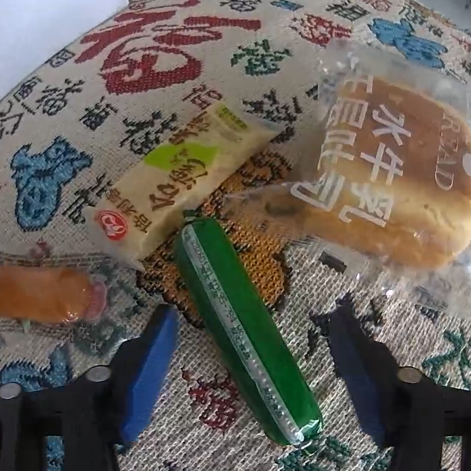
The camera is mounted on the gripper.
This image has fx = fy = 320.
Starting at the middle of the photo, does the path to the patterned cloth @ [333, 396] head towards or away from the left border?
Away from
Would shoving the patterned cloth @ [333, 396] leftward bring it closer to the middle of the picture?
Yes
